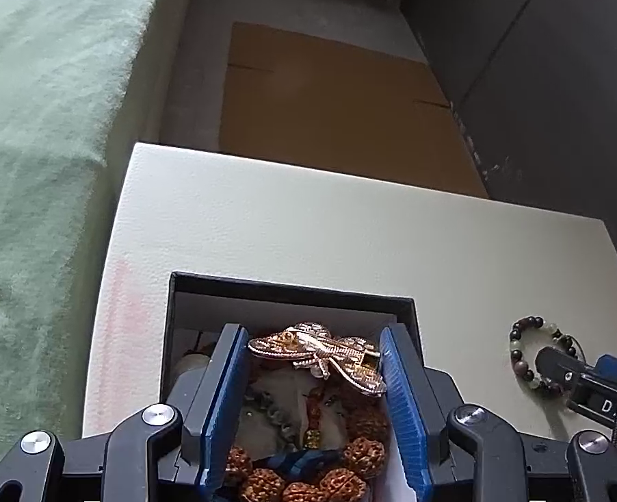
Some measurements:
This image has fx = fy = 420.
Give me the range from the camera to the spot at pixel <114, 316>. A rough figure will do. Reply in plain English.
Answer: I'd estimate 7 inches.
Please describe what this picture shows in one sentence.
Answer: A gripper with blue-padded jaws is positioned around an ornate, metallic-coloured ornament above an open box of beaded jewellery on a white surface, with a beaded bracelet and part of another gripper at the right.
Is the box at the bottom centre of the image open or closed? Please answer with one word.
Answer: Open
How far away from the viewer does the spot at pixel <162, 186> sit? A rough figure will do. Reply in plain English.
Answer: Maybe 9 inches.
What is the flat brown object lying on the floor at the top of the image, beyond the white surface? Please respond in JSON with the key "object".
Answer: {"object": "cardboard sheet"}
